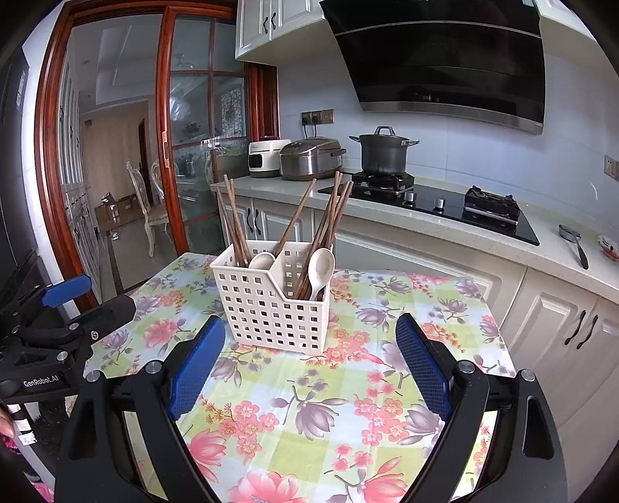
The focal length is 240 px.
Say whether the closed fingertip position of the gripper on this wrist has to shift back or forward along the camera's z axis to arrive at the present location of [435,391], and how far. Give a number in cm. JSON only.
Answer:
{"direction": "back", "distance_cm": 5.6}

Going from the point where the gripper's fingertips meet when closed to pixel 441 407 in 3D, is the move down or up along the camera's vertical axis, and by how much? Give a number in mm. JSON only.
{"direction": "down", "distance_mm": 20}

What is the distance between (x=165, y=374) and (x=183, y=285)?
1.665ft

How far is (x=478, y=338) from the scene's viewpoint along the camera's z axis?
329 mm

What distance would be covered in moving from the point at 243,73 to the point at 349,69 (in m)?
0.914

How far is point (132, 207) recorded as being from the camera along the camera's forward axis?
4.348 meters

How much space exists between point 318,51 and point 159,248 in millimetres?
2681

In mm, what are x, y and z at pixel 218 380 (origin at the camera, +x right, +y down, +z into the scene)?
(-134, 179, 291)

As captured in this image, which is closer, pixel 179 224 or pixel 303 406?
pixel 303 406

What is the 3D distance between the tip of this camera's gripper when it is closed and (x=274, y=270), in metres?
0.196

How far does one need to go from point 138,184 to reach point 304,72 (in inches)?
79.34

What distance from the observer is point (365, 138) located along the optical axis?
85.1 centimetres

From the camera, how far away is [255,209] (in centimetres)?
112.1

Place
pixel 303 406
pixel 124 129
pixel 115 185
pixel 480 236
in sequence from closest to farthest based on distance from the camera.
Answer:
pixel 303 406 < pixel 480 236 < pixel 124 129 < pixel 115 185

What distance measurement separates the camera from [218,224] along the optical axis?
1.640 meters

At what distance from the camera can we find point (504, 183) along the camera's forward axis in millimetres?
800

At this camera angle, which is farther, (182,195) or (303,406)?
(182,195)

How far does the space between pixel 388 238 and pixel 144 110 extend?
5.753m

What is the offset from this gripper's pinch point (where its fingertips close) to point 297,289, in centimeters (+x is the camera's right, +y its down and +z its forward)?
(-2.0, 1.1, 20.1)

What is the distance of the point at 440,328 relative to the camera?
0.366 m

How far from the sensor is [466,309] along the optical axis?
0.404m

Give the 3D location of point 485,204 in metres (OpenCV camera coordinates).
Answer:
(0.600, -0.176, 0.647)

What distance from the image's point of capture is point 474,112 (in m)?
0.699

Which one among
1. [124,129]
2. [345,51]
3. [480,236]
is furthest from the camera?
[124,129]

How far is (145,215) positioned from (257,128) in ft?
5.350

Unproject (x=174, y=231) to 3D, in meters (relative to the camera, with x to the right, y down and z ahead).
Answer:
(-0.855, -0.151, 1.318)

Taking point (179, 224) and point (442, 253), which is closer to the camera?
point (442, 253)
